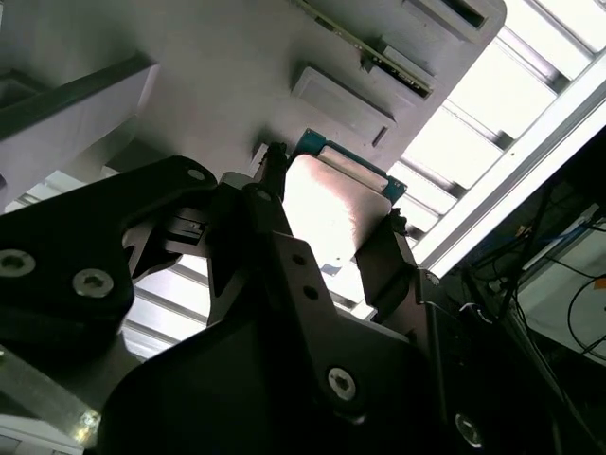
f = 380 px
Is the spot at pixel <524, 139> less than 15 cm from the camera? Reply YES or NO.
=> NO
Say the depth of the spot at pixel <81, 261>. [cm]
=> 7 cm
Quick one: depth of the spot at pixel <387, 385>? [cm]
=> 7 cm
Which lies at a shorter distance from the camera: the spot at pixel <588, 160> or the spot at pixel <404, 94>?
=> The spot at pixel <404, 94>
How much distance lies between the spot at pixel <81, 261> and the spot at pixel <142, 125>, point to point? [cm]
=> 17 cm
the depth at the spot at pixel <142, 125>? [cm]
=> 22 cm
